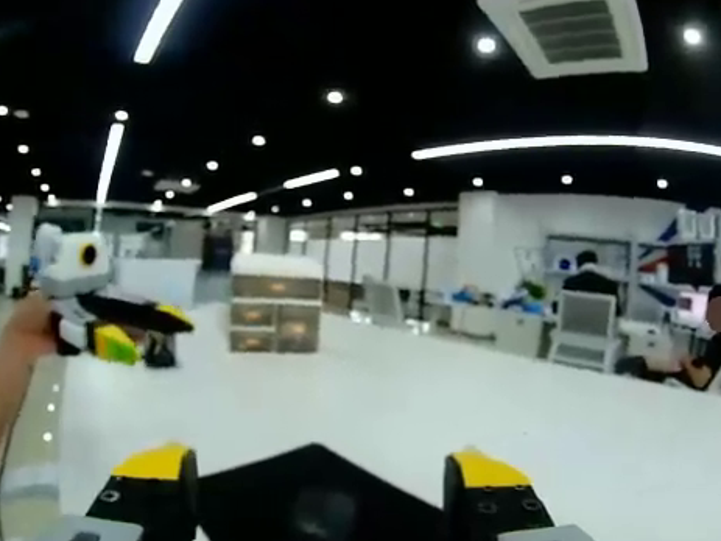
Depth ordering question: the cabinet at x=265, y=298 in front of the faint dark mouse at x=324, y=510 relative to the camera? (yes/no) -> no
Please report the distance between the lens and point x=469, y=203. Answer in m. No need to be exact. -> 5.40
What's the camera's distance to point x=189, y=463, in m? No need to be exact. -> 0.09
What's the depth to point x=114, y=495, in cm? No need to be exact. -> 6
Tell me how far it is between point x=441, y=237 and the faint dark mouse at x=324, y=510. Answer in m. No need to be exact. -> 6.01
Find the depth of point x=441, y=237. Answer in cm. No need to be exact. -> 599
